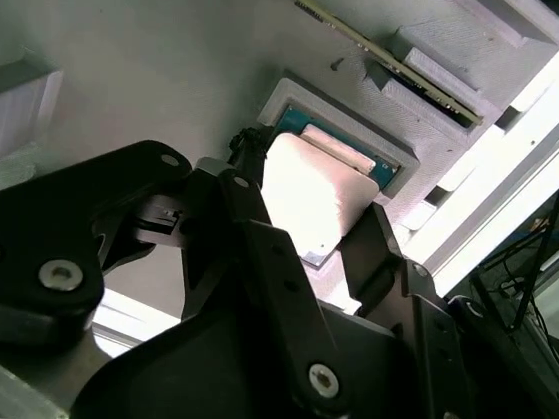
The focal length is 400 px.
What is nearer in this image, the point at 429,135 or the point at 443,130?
the point at 443,130

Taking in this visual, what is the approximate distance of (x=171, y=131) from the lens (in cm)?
15.1

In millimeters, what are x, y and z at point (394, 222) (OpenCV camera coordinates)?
(49, 6, 169)

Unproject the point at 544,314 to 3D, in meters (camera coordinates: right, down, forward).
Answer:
(0.786, 0.311, 1.153)

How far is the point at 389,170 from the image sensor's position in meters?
0.143

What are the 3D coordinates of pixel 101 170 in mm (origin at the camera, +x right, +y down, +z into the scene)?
(-41, -9, 91)

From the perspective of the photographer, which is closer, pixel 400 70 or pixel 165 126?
pixel 400 70

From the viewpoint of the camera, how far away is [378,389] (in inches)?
2.94

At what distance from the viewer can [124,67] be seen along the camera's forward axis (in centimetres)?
13.9

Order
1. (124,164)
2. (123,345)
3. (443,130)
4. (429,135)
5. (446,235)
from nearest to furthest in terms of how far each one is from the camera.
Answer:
1. (124,164)
2. (443,130)
3. (429,135)
4. (446,235)
5. (123,345)

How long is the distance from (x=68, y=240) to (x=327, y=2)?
0.344 feet

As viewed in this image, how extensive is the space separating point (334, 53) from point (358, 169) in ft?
0.133

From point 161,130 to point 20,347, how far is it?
0.104 metres

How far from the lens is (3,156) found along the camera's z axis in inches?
5.35

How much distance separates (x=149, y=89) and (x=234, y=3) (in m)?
0.043

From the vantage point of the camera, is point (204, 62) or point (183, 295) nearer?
point (204, 62)

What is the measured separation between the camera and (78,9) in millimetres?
130

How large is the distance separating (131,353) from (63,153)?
0.399 ft

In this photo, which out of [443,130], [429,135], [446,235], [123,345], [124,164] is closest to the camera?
[124,164]

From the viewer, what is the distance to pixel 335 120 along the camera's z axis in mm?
134

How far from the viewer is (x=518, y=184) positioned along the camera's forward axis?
163 millimetres

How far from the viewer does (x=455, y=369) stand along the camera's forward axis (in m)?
0.081
